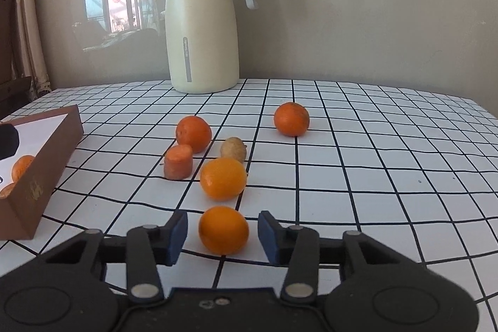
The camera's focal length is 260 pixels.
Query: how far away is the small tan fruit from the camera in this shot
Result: 240 millimeters
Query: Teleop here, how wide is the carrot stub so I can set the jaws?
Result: 26 millimeters
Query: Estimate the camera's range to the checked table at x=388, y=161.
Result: 237 millimeters
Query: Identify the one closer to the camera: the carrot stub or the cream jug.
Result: the carrot stub
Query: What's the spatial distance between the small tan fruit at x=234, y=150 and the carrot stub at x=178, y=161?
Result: 51 millimeters
